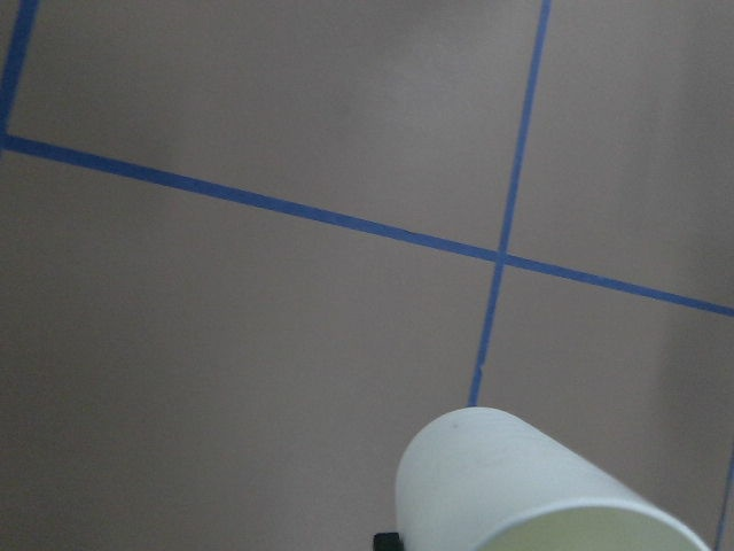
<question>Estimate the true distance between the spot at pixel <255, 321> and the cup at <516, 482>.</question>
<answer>Somewhere around 31.4 cm.</answer>
